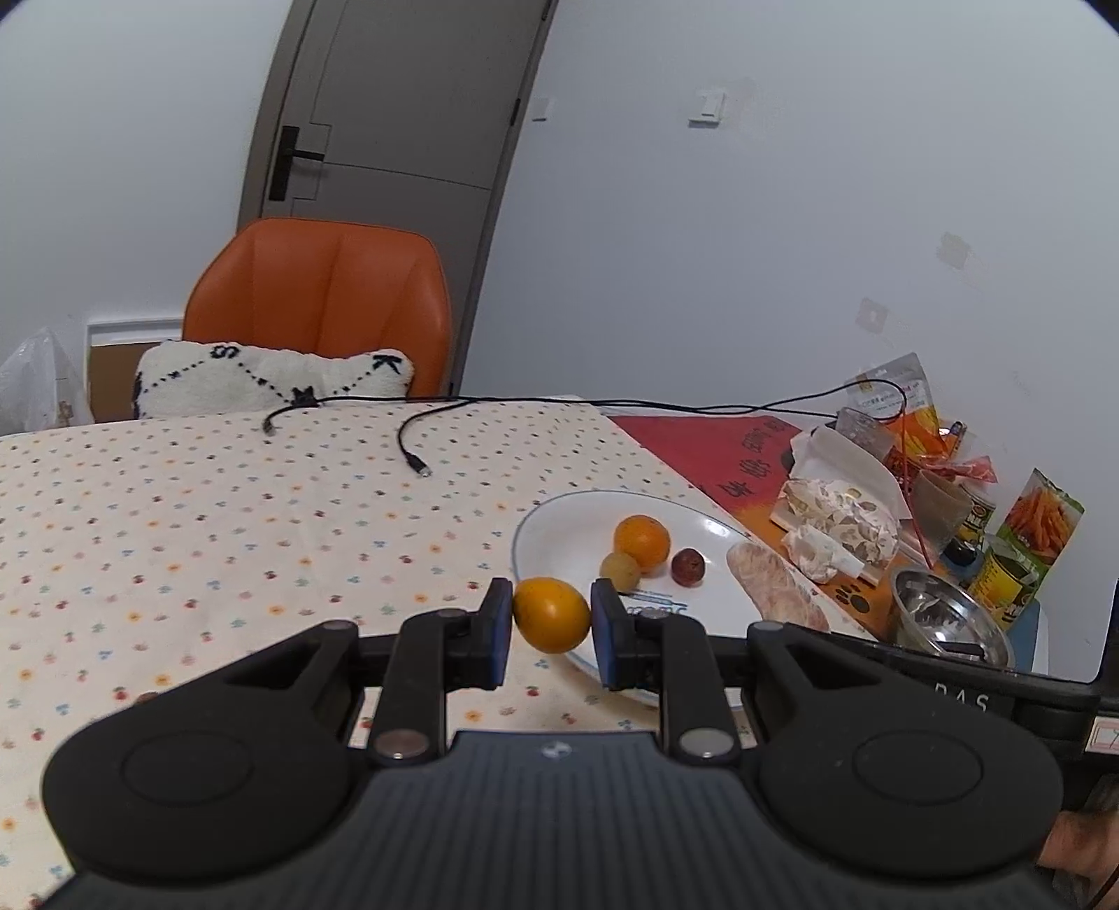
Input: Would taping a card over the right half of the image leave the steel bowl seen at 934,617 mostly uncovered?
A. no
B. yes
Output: A
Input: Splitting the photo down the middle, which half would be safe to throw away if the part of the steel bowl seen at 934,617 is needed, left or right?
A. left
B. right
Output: A
